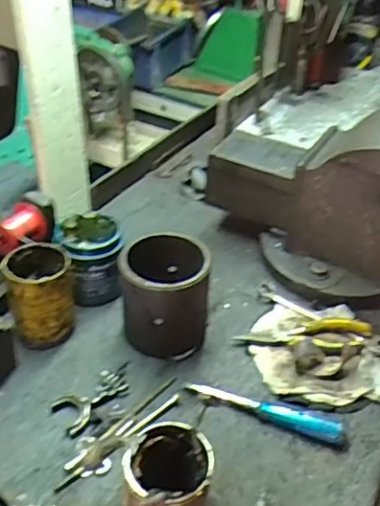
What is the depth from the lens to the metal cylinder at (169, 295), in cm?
72.4
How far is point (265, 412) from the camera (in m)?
0.652
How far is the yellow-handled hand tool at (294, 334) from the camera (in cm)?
74.7
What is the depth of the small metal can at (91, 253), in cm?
78.9
